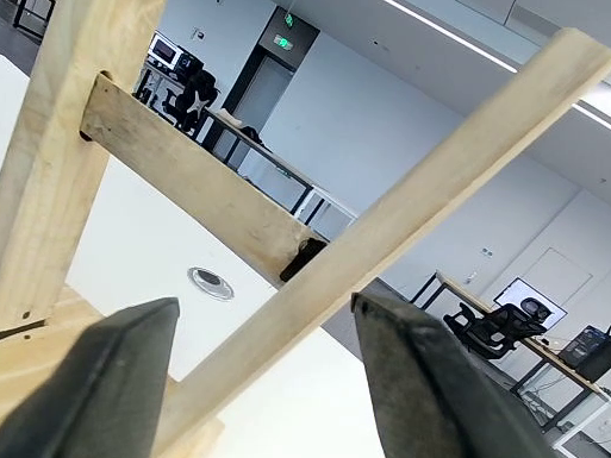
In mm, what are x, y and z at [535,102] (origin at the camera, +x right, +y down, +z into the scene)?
(63, -34, 108)

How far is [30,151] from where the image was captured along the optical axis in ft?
0.468

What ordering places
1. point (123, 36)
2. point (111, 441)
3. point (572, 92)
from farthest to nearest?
point (123, 36)
point (572, 92)
point (111, 441)

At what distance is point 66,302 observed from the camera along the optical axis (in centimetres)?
21.1

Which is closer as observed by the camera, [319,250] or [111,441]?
[111,441]

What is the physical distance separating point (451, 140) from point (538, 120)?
22mm

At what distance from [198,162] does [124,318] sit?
0.081m

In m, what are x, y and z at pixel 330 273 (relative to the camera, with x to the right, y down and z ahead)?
(0.008, 0.014, 0.116)

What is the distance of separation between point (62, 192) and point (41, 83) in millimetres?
44

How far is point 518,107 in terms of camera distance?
0.109 meters

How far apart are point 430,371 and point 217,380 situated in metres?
0.087

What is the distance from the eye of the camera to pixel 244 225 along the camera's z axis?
13.5 centimetres

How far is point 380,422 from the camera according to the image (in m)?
0.080

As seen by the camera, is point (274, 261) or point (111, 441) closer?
point (111, 441)

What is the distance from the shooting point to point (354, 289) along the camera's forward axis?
0.374 feet

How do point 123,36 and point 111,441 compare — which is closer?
point 111,441

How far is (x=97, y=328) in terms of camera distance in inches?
2.65

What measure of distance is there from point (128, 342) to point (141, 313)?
1.1cm

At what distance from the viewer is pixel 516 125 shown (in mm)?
108

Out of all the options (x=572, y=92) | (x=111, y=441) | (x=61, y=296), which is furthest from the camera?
(x=61, y=296)

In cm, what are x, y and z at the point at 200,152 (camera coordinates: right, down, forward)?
(-4.1, -2.9, 14.0)

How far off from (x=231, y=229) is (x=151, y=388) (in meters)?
0.069

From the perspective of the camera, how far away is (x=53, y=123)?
0.465 ft
